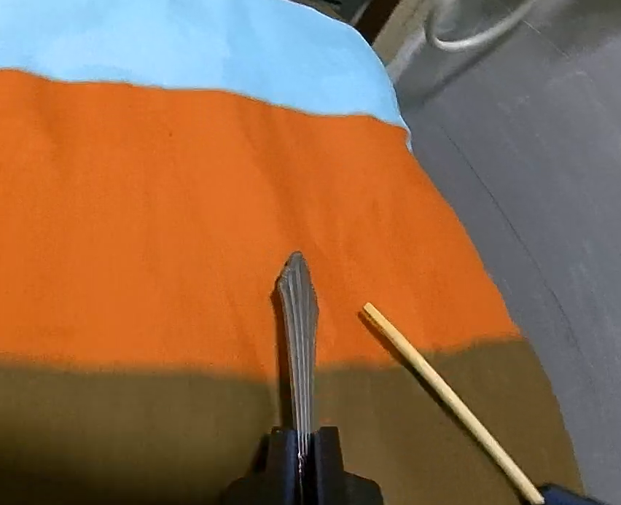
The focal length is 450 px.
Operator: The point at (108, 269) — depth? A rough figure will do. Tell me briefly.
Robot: Depth: 5 inches.
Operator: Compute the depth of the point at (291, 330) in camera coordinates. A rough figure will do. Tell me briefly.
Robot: Maybe 6 inches.
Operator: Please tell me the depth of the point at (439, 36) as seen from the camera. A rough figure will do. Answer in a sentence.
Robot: The camera is 31 inches from the point at (439, 36).
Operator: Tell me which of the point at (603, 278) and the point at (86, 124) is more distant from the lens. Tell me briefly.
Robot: Probably the point at (603, 278).
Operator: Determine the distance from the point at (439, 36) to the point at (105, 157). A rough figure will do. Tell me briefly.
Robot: Looks like 32 inches.
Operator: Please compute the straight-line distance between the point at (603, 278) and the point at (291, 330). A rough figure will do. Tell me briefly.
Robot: Looks like 26 inches.
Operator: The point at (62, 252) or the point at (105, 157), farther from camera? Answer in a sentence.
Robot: The point at (105, 157), it's more distant.
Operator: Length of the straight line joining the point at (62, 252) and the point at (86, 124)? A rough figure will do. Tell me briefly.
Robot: Looks like 3 inches.
